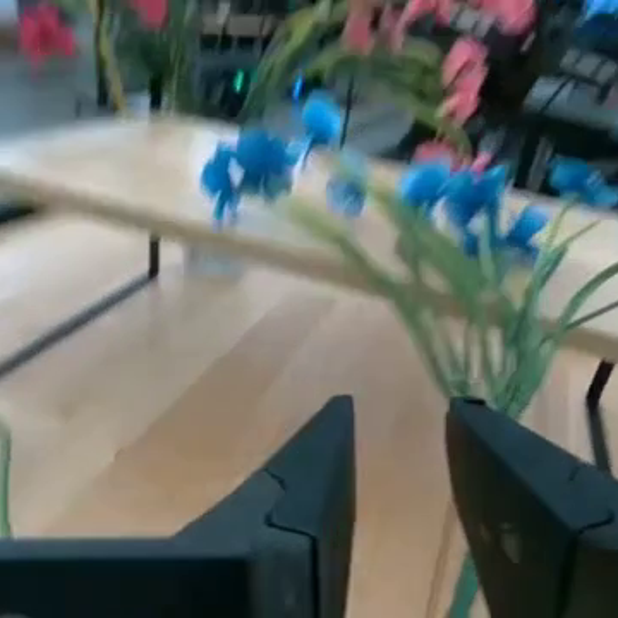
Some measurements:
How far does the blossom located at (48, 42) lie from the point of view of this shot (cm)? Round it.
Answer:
37
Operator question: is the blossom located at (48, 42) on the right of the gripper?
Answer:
No
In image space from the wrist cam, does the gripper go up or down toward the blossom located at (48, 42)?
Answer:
up
